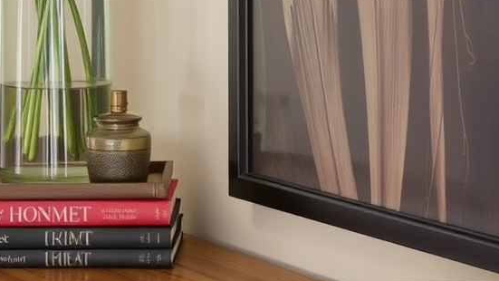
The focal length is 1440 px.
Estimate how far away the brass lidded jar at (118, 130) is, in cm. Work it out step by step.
Edges: (118, 89), (118, 183)
Actual size ≈ 13.4 cm
Apparent size = 183 - 89 = 94 px
Distance from the camera = focal length · actual size / apparent size = 1440 · 13.4 / 94 = 205.3 cm
